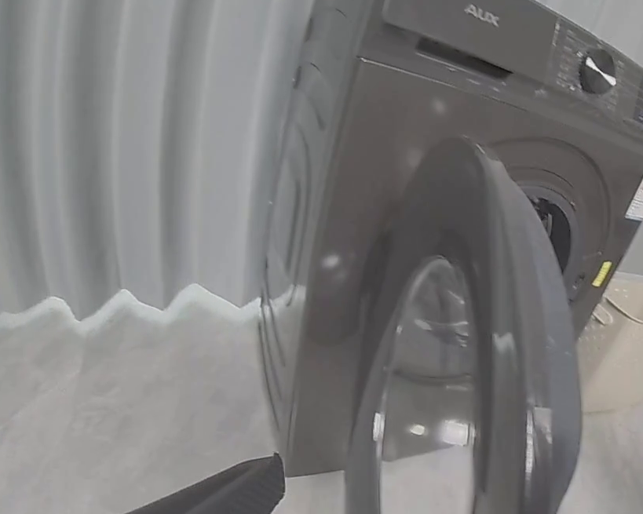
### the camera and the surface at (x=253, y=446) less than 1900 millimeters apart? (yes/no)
Yes

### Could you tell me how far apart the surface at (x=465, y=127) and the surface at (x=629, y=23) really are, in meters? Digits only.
1.06

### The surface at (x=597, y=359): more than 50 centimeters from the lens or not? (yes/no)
Yes

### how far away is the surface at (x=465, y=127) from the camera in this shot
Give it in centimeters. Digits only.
43

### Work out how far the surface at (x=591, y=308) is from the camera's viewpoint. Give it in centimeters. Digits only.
69

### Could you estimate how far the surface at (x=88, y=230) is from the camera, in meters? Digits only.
0.93

